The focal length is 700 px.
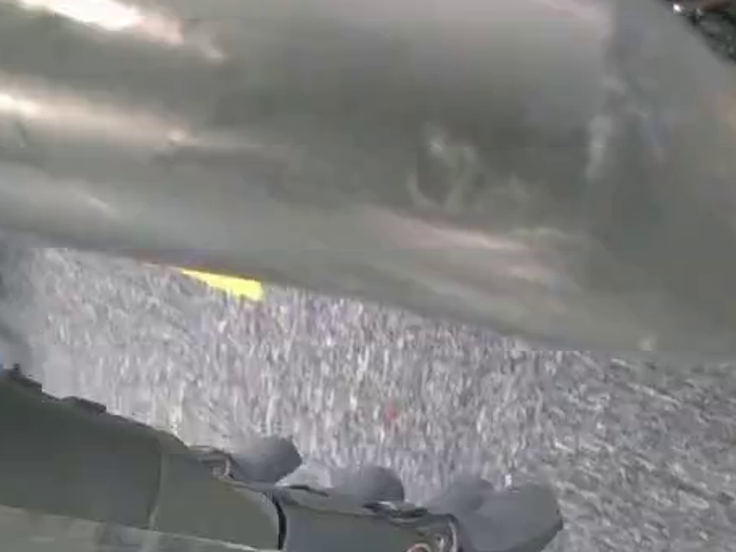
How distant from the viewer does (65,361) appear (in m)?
1.062

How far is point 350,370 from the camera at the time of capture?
743 millimetres

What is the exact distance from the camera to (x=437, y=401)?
687 millimetres

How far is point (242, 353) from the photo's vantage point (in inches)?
32.81

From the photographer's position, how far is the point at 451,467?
2.240ft

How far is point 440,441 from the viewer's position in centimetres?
68.9

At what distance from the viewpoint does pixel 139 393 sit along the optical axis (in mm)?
957

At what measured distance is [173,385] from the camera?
3.001ft
